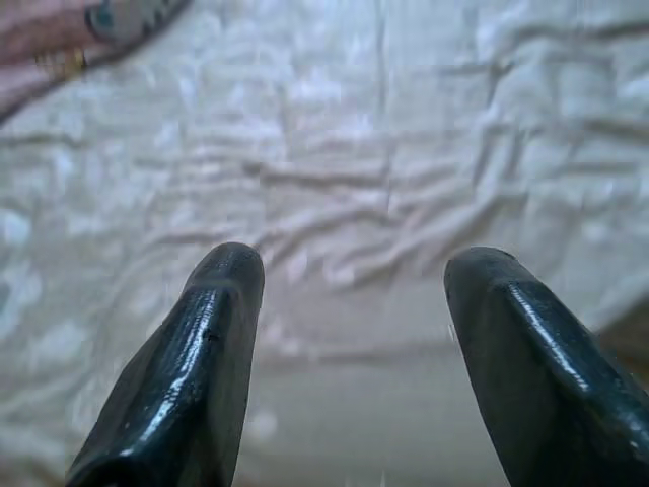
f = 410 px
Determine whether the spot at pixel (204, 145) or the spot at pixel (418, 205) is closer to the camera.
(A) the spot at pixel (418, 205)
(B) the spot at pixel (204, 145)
A

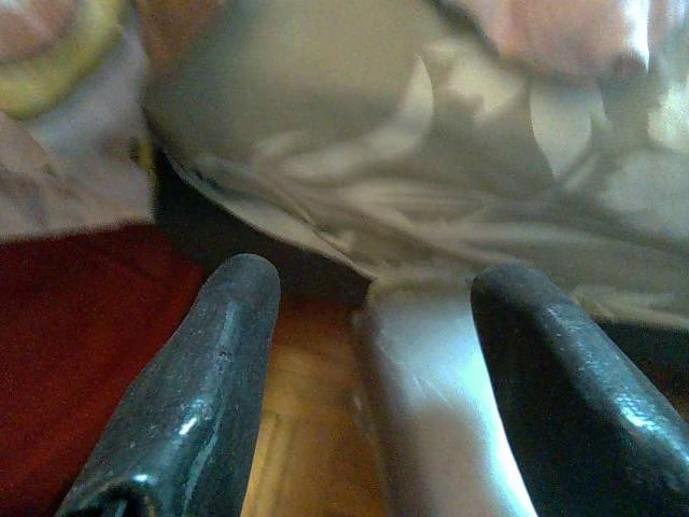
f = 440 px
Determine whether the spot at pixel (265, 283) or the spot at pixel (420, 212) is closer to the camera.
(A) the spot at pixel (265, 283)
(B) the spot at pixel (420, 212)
A

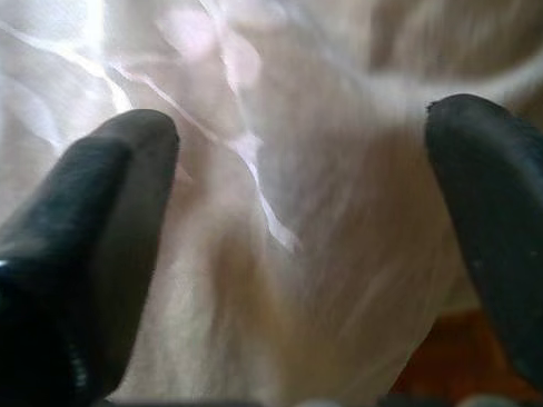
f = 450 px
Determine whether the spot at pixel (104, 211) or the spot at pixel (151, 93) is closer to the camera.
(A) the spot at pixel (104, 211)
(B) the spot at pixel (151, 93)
A

